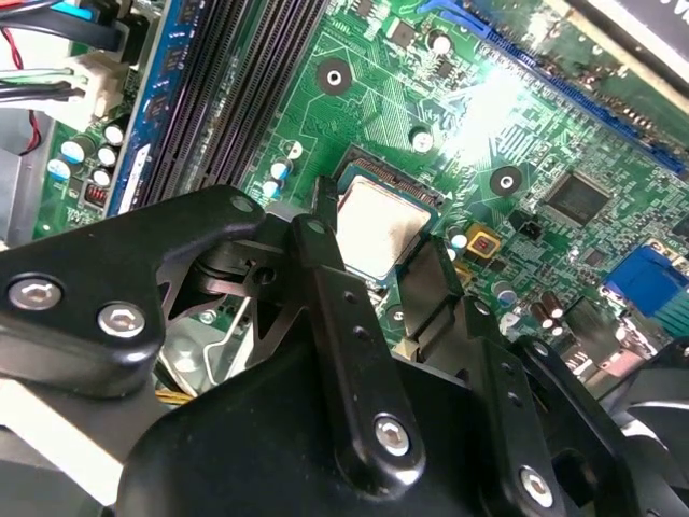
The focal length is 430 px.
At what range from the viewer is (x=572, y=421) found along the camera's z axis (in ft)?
0.33

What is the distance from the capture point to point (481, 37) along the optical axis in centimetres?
13.8

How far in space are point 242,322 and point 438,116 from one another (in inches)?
4.60

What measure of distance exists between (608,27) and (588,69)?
0.02 m

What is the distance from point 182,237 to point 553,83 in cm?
12.7

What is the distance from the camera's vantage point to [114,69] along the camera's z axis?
13.2cm

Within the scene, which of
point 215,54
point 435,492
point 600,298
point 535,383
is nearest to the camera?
point 435,492

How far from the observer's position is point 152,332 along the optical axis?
0.211 feet

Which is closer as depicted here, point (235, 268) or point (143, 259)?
point (143, 259)

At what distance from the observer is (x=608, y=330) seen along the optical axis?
0.565 ft

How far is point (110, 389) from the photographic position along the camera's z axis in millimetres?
61

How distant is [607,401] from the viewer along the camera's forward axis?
15.0cm

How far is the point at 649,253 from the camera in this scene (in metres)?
0.17

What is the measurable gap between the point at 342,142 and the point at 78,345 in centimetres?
11.9

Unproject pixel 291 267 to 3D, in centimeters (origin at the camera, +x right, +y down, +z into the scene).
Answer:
(-1.3, 0.3, 10.4)

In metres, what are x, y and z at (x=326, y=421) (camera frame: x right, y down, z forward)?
(-0.003, 0.026, 0.067)

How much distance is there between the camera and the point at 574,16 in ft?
0.24

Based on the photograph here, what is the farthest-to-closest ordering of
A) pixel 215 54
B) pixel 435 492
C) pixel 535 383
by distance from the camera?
pixel 215 54 → pixel 535 383 → pixel 435 492

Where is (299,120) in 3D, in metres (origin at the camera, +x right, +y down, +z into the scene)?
(-0.016, -0.049, 0.153)

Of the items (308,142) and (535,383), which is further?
(308,142)

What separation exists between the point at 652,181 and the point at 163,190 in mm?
188

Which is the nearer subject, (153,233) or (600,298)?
(153,233)
